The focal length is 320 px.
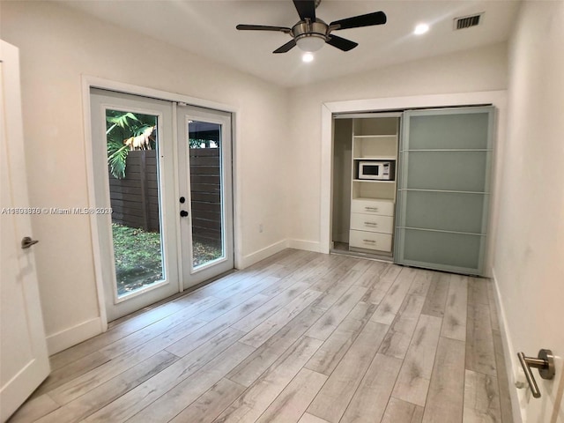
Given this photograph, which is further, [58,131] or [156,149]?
[156,149]

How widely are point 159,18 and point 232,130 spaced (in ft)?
5.33

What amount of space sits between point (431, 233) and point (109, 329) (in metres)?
3.89

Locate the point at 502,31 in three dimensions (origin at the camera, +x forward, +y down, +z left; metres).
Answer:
(3.34, -1.88, -2.31)

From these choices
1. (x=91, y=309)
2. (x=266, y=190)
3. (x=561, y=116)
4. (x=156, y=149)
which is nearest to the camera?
(x=561, y=116)

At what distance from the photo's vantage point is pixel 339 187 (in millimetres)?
5691

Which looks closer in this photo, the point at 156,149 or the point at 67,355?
the point at 67,355

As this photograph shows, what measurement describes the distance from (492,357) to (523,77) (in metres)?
2.22

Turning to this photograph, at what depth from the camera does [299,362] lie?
2.38 meters

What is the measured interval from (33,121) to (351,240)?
425 centimetres

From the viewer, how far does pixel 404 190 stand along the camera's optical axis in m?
4.37

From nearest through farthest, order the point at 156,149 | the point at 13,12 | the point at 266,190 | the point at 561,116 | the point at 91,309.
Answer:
the point at 561,116
the point at 13,12
the point at 91,309
the point at 156,149
the point at 266,190

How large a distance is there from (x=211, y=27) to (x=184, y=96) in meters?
0.75

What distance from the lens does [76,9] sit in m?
2.44

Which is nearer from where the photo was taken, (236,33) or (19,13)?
(19,13)

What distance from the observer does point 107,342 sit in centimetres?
264

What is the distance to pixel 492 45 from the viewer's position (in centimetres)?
371

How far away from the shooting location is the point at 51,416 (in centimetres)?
188

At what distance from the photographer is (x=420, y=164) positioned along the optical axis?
4.23 metres

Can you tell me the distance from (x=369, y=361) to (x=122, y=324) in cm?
218

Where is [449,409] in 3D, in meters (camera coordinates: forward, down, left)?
(1.93, 1.20, -1.02)

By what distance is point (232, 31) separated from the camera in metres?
3.02

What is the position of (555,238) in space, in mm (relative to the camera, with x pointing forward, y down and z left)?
(1310, 110, -1121)
